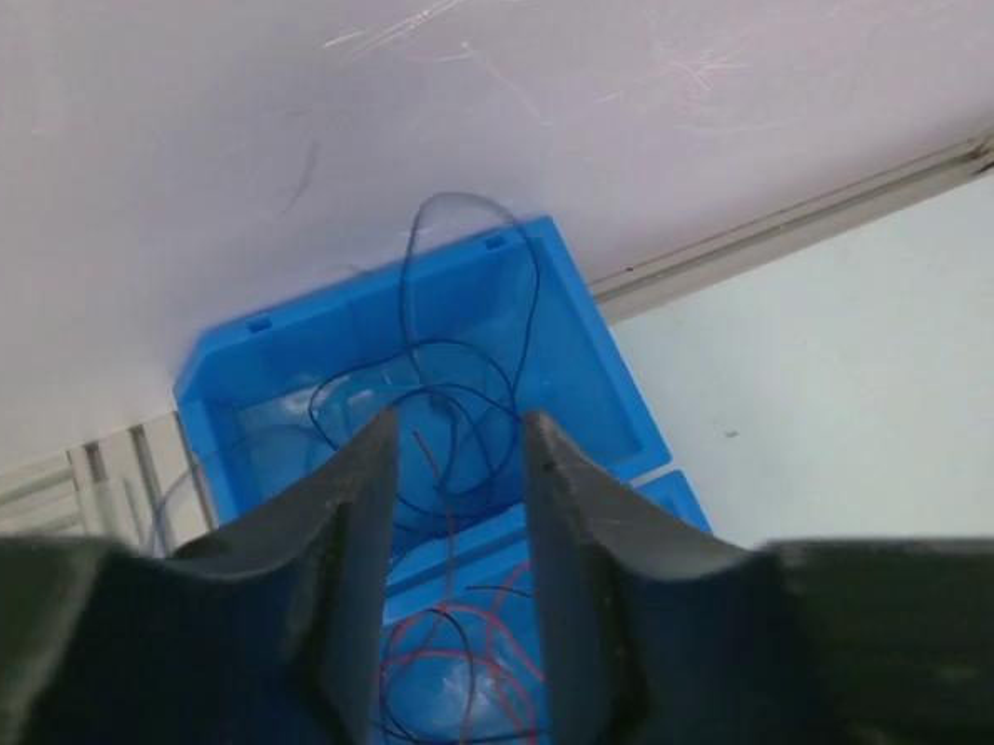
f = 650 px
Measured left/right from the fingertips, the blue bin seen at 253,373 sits 5 inches left.
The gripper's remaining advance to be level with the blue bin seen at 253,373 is 6 inches.
